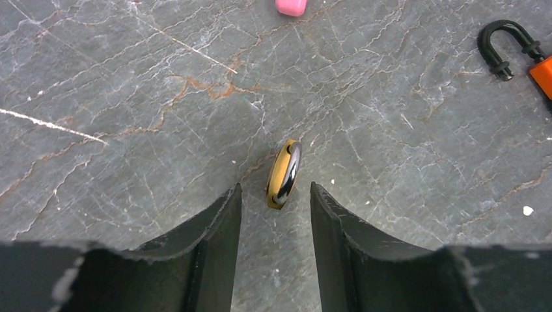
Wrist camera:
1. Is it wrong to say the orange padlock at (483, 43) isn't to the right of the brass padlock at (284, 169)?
yes
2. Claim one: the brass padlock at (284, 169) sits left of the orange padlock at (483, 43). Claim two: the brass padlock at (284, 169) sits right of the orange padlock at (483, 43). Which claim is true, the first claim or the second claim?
the first claim
